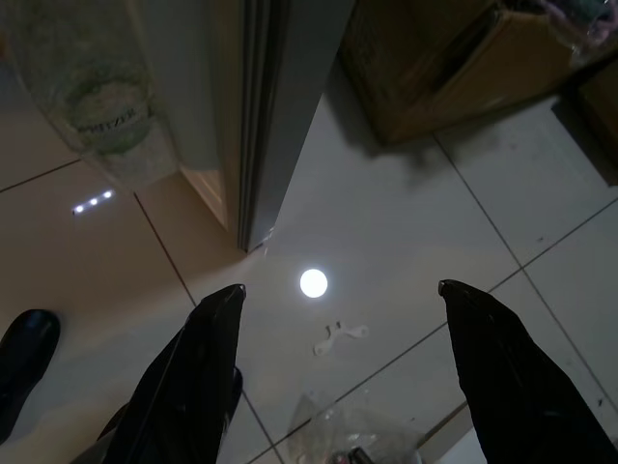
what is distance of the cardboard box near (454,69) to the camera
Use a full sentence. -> The picture puts the cardboard box near (454,69) at a depth of 0.55 metres.
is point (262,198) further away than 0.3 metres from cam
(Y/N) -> Y
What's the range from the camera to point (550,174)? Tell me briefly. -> The distance from the camera to point (550,174) is 0.84 metres.
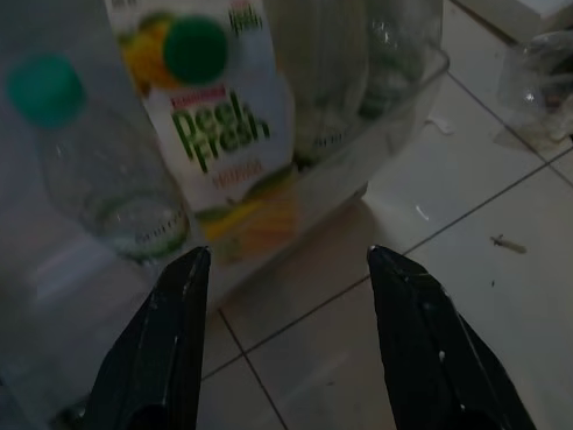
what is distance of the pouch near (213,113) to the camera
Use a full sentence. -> The picture puts the pouch near (213,113) at a depth of 0.21 metres.
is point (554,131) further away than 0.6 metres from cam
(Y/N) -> Y
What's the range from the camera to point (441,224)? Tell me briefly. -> The distance from the camera to point (441,224) is 0.72 metres.
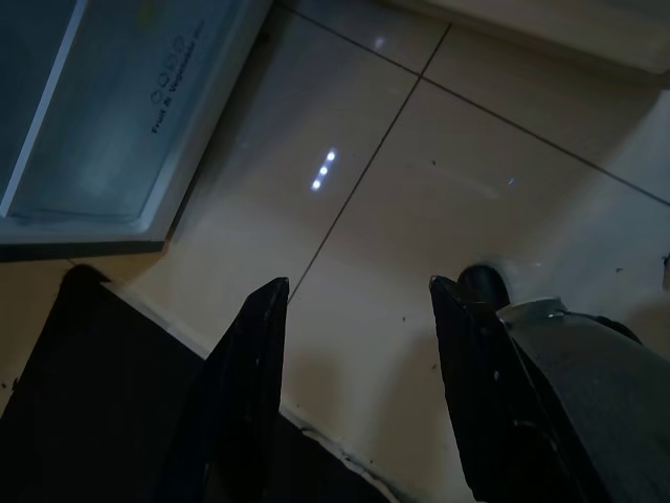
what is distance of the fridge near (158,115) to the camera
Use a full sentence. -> The picture puts the fridge near (158,115) at a depth of 0.57 metres.
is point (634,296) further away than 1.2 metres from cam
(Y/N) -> N
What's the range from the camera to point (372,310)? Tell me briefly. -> The distance from the camera to point (372,310) is 0.63 metres.
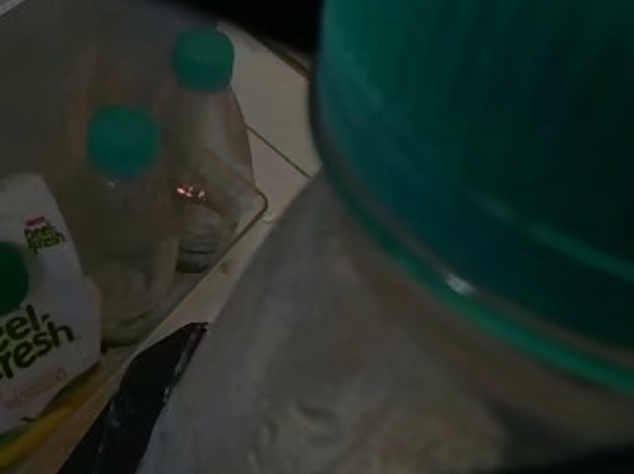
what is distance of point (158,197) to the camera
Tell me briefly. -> The picture puts point (158,197) at a depth of 0.34 metres.
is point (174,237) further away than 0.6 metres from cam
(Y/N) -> N
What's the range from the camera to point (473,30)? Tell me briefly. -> The distance from the camera to point (473,30) is 0.06 metres.
